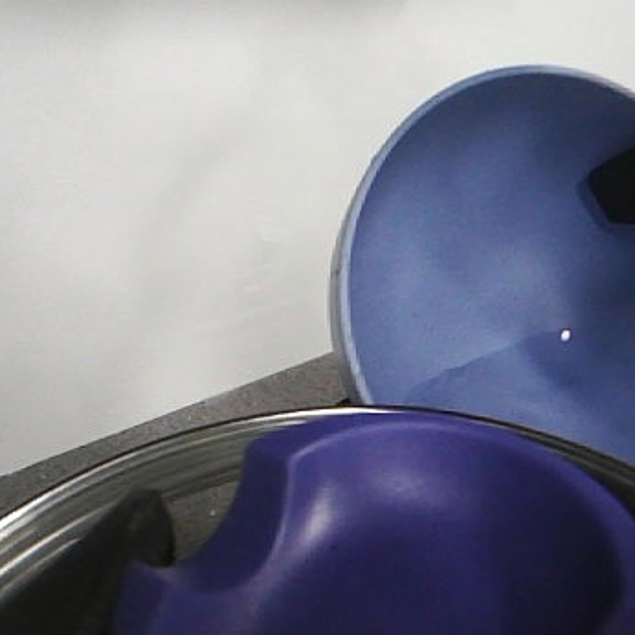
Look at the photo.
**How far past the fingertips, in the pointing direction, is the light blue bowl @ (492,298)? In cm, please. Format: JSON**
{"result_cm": 20.7}

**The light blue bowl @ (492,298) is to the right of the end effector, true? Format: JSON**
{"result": true}

